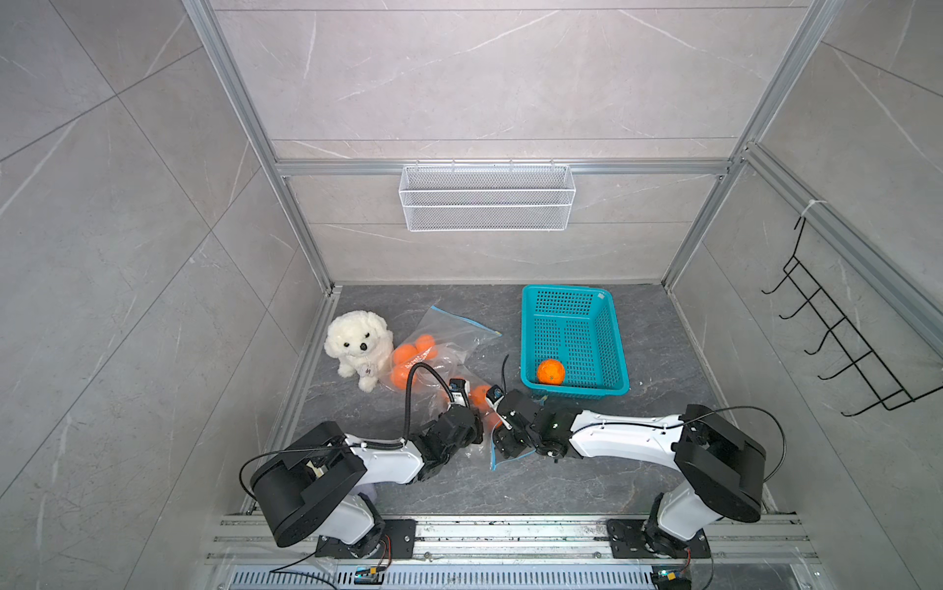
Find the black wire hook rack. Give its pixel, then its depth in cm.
(891, 395), 58.9 cm
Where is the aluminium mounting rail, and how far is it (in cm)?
(563, 540), 76.2 cm
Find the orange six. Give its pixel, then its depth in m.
(423, 342), 1.005 m
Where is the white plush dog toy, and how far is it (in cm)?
(362, 341), 86.2 cm
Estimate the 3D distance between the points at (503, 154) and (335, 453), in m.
0.786
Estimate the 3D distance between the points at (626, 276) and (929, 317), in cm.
75.5
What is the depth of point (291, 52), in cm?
75.8
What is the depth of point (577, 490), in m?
0.814
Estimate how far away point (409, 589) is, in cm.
70.3
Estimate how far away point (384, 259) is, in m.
1.191
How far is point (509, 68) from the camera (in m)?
0.771
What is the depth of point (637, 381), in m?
0.991
